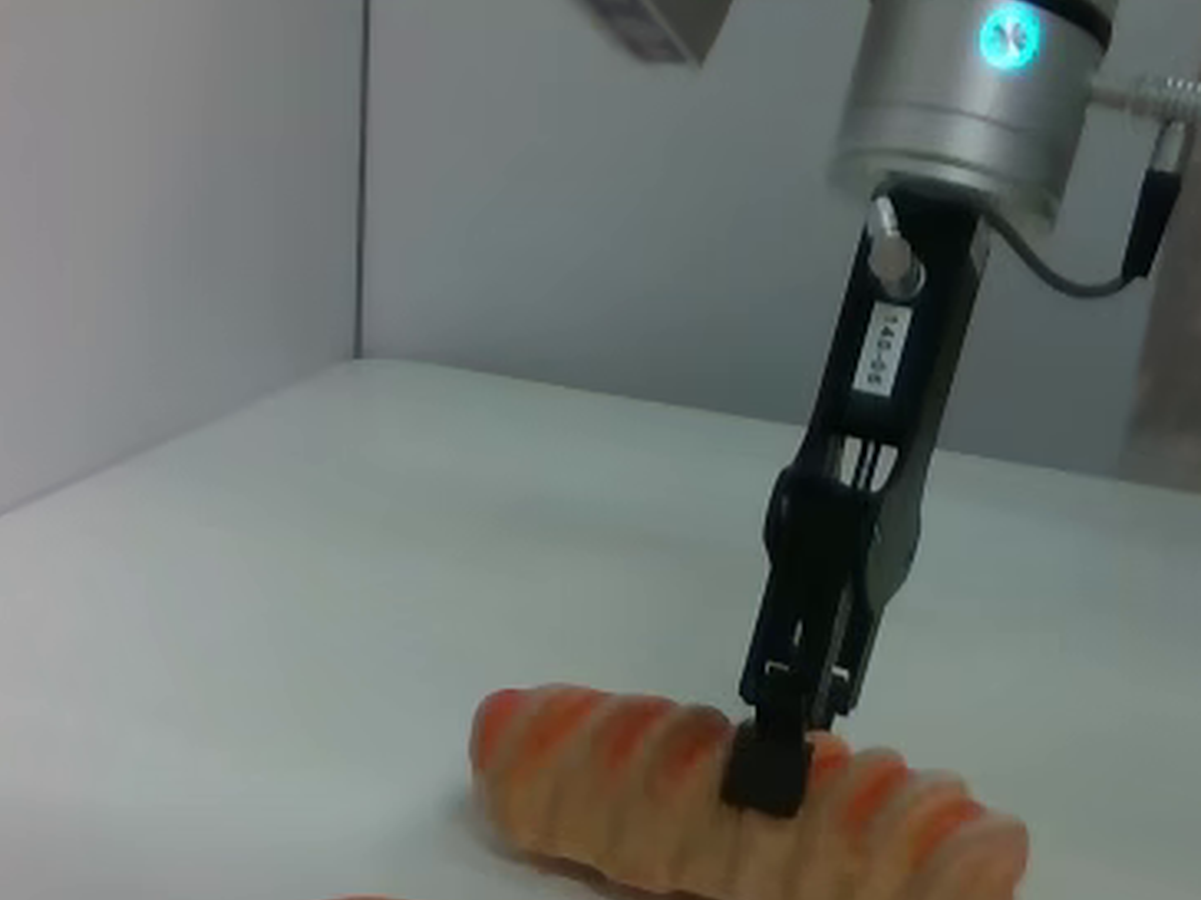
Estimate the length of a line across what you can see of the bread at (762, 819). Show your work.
Physical size ~ 13.6 cm
Edges: (472, 747), (1013, 882)
Size in pixels = sqrt((1013 - 472)**2 + (882 - 747)**2) = 558 px
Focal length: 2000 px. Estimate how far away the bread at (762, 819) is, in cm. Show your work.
Distance = focal length * physical size / size in pixels = 2000 * 13.6 / 558 = 48.7 cm
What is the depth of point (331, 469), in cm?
77.0
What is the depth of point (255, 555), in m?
0.68
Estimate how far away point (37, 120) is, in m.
0.65
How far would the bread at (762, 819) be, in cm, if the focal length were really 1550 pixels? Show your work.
Distance = focal length * physical size / size in pixels = 1550 * 13.6 / 558 = 37.8 cm
